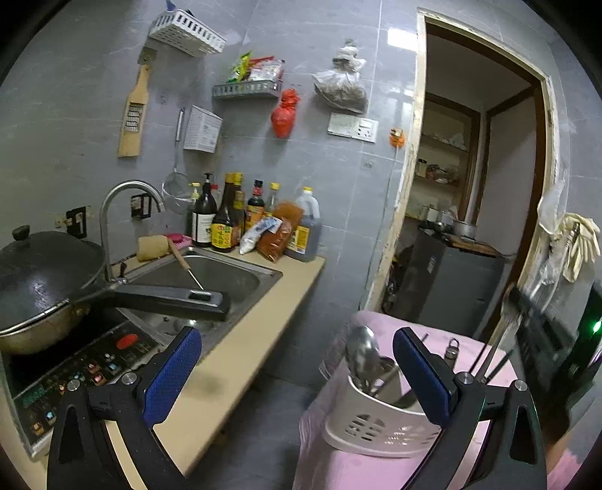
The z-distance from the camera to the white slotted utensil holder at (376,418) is 194 millimetres.
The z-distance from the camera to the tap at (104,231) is 359 millimetres.
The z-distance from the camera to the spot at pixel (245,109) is 766 millimetres.
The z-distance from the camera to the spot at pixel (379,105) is 635 millimetres.
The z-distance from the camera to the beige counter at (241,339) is 395 millimetres.
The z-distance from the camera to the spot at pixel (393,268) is 1767 millimetres.
